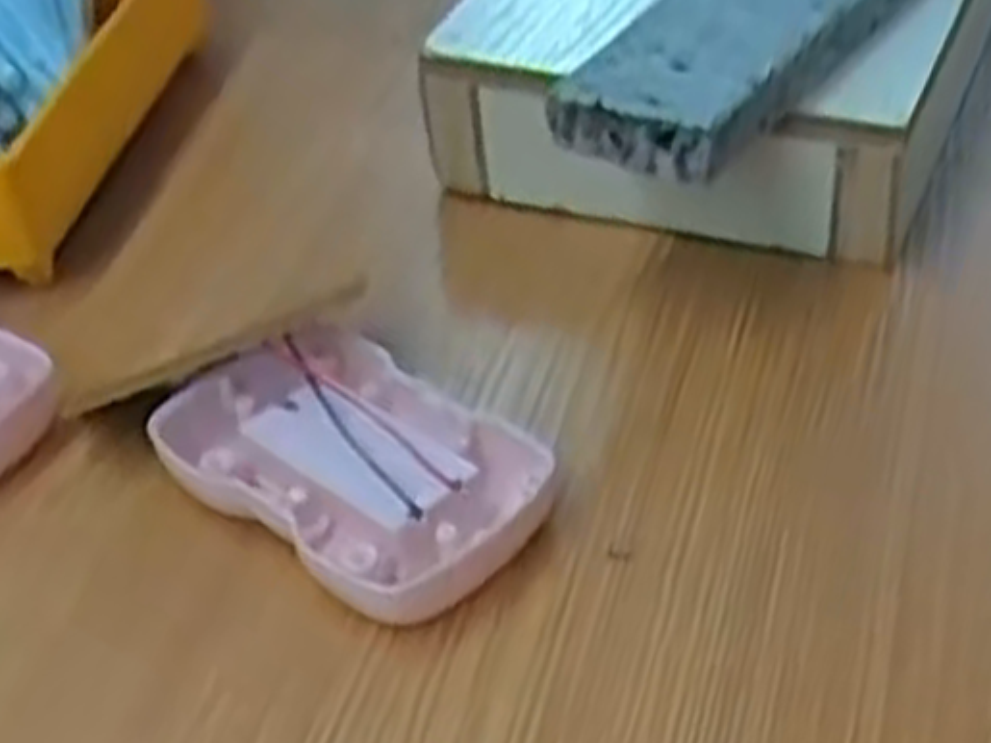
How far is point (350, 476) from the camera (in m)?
0.33
